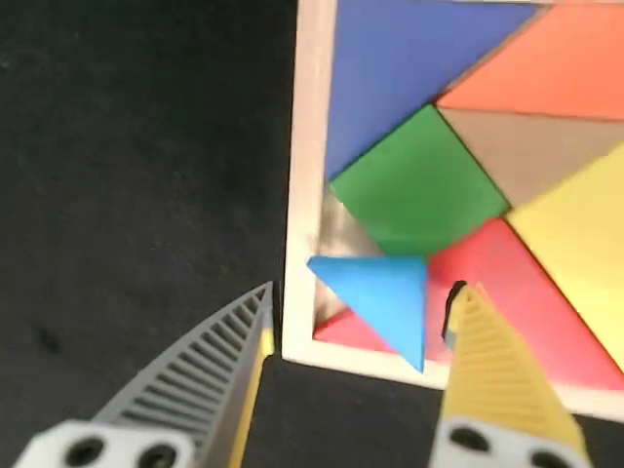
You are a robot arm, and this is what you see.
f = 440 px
What depth would a depth sensor at the camera report for the spot at pixel column 485, row 373 (centimeters)?
Answer: 8.9
I need the actual distance from the small blue triangle at column 380, row 293 to the green square at column 420, row 180, not the on-screen one. (in centimeters)
Answer: 3.3
How far into the scene is the small blue triangle at column 380, row 293, counting from the camera (centimeters)?
Answer: 12.0
whether the spot at pixel column 429, row 365 is farther from the viewer than the spot at pixel column 122, row 406
(yes/no)
Answer: Yes.
How far does the green square at column 420, row 180 lie from the point of view of this shot (centimeters)?
Answer: 12.2
What's the range from the camera to the spot at pixel column 135, row 134 (centimeters)?
Answer: 14.3
Could you estimate how far the spot at pixel column 272, row 417 is from the camera (centimeters)?
Answer: 17.0
